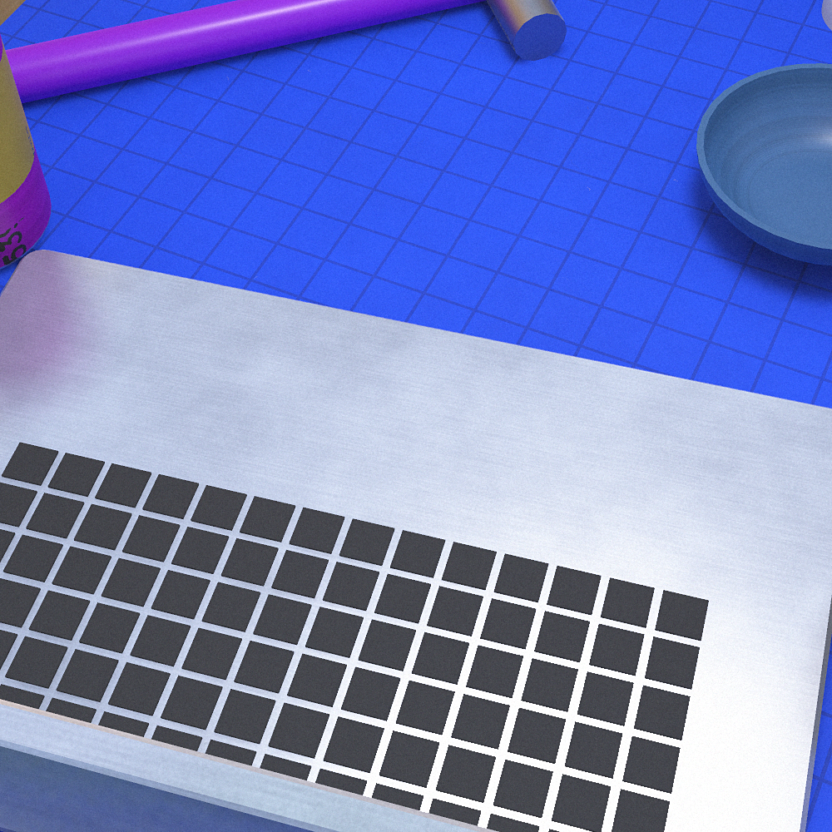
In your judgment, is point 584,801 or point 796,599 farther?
point 796,599

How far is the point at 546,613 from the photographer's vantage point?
51.2 centimetres

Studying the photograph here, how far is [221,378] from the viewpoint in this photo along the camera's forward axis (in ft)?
1.903

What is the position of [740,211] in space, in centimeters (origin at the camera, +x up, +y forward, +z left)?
(8.3, 60.0, -13.2)

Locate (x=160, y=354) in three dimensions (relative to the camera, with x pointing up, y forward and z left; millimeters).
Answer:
(24, 588, 102)

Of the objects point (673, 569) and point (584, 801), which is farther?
point (673, 569)

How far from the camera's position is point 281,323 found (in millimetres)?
596

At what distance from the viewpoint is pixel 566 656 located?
501 mm

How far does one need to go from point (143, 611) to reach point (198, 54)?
30.0 centimetres

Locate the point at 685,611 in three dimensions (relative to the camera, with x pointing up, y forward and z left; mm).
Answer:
(-67, 511, -93)

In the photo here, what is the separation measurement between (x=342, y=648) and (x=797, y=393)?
212 millimetres

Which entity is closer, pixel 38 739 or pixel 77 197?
pixel 38 739

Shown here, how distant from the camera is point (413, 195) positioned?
0.656 m

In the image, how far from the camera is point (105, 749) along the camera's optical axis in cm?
26.3

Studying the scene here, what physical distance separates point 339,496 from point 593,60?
283 mm

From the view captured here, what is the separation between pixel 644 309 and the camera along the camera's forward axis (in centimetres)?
61.2

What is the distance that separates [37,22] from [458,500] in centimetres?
36.2

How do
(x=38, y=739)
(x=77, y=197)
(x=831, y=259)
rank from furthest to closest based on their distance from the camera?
(x=77, y=197), (x=831, y=259), (x=38, y=739)

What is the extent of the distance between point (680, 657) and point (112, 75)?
387mm

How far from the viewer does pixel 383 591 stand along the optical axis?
51.9 centimetres

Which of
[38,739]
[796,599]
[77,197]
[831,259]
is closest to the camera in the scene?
[38,739]

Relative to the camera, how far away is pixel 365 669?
1.641 ft

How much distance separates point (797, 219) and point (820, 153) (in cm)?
4.4
